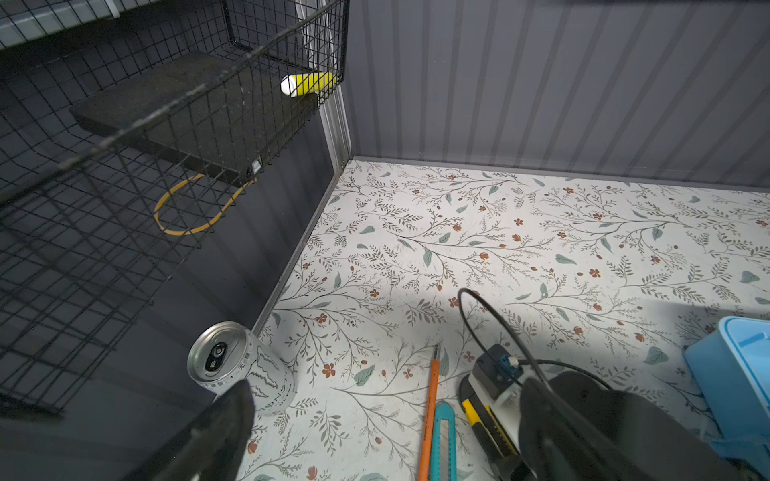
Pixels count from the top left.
From the jaws, the light blue arched handle near (445, 413) is off to the right as seen in the photo.
Best lateral move for the gripper to line up with the can near (228, 356): left.
